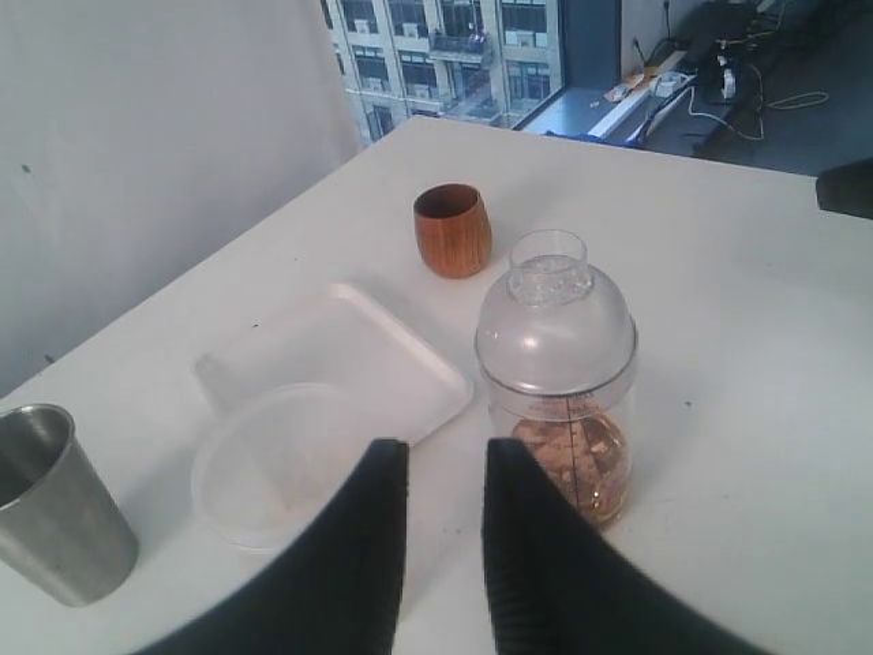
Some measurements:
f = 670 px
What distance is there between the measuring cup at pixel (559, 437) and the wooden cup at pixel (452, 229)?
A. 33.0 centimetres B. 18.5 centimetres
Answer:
A.
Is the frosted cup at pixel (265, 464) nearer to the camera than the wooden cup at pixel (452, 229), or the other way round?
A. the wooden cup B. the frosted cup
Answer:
B.
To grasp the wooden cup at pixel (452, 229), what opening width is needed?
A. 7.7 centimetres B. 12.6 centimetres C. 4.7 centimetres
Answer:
A.
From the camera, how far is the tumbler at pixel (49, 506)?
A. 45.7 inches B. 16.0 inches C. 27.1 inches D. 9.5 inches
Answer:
B.
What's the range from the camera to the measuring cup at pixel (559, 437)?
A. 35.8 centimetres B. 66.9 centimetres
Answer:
A.
